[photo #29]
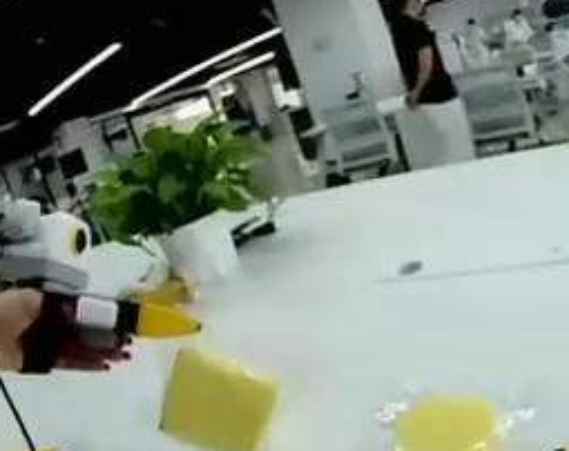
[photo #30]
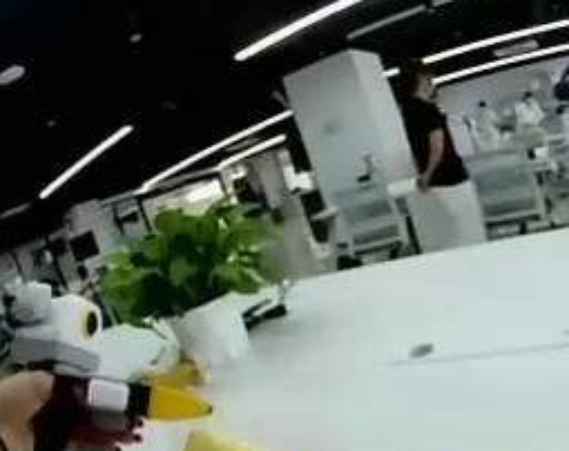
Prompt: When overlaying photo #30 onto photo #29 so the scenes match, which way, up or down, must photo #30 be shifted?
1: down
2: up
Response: 2

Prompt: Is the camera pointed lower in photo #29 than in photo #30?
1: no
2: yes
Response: 2

